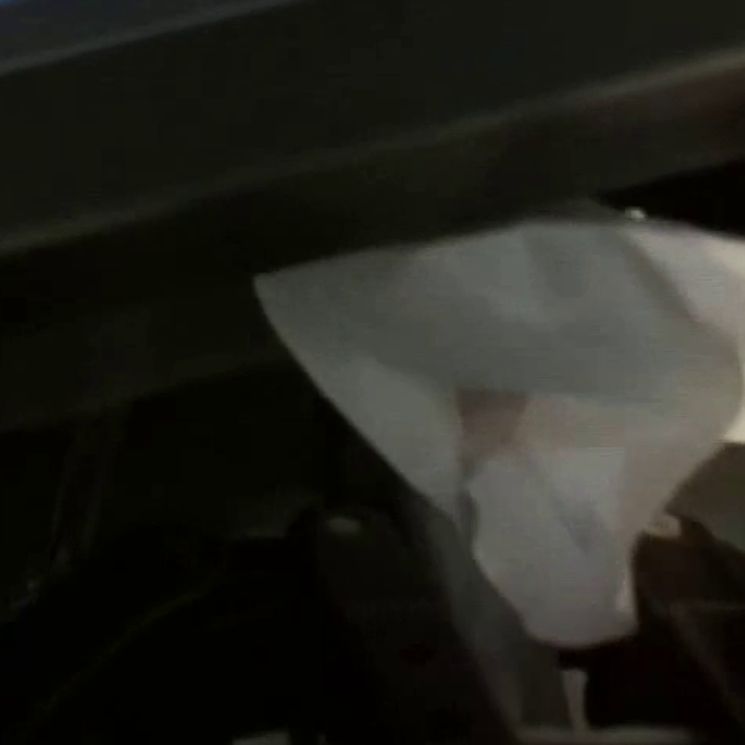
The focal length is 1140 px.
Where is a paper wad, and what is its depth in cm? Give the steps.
Pixel: (571, 373)
Edge pixels: (524, 221), (628, 634)
Span in the image = √((628 - 524)² + (634 - 221)²) = 426 px
True span ≈ 4.4 cm
Depth = focal length · true span / span in the image = 1140 · 4.4 / 426 = 11.8 cm
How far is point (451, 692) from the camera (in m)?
0.092
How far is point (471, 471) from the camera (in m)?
0.121
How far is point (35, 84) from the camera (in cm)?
10.3
